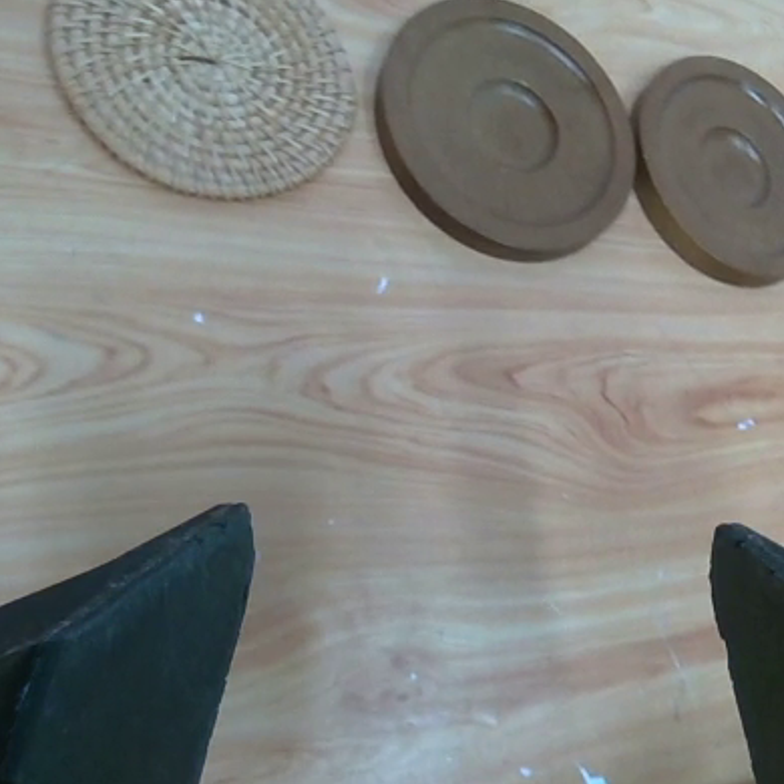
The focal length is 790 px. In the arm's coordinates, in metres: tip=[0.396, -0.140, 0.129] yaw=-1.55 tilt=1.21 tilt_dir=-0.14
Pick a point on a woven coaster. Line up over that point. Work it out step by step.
Woven coaster: pixel (200, 63)
Going straight down, the gripper lands at: (339, 592)
Gap right in the picture ≈ -0.065 m
Gap up in the picture ≈ 0.169 m
Picture right, in the arm's axes = (cos(yaw), sin(yaw)) = (cos(-1.55), sin(-1.55)) = (0.021, -1.000)
Picture up, in the arm's axes = (-sin(yaw), cos(yaw)) = (1.000, 0.021)
Move = gap right × picture right + gap up × picture up = -0.065 × (0.021, -1.000) + 0.169 × (1.000, 0.021) = (0.168, 0.069) m
New position = tip + move = (0.396, -0.140) + (0.168, 0.069) = (0.564, -0.071) m
Distance to move = √(0.168² + 0.069²) = 0.182 m
Lined up to begin with (within 0.02 m)? 0.182 ≥ 0.02, so no
